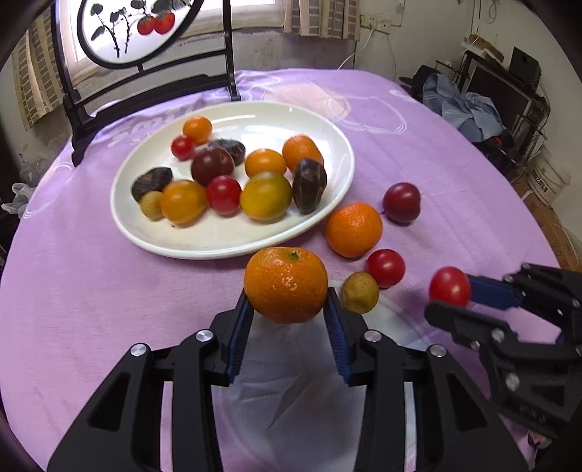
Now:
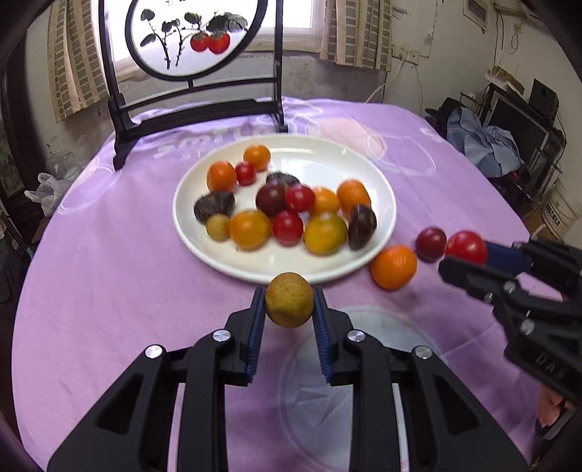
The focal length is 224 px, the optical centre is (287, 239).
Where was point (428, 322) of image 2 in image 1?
[404, 296]
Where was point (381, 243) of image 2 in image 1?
[334, 200]
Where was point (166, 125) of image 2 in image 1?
[120, 114]
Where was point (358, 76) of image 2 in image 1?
[326, 48]
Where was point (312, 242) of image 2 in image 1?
[248, 206]
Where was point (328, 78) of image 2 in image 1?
[295, 51]
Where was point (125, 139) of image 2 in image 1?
[83, 133]
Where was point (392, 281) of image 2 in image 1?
[350, 247]
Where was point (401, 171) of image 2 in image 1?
[365, 130]
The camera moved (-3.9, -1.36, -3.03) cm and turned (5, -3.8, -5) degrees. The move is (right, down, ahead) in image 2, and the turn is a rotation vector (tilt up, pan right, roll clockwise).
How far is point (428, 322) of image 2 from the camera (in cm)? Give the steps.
Same point in image 1: (404, 296)
Lens distortion: too large to triangulate
Estimated depth ≈ 17.8 cm
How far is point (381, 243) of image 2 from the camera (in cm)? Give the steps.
Same point in image 1: (334, 200)
Lens distortion: too large to triangulate
Estimated depth ≈ 19.0 cm
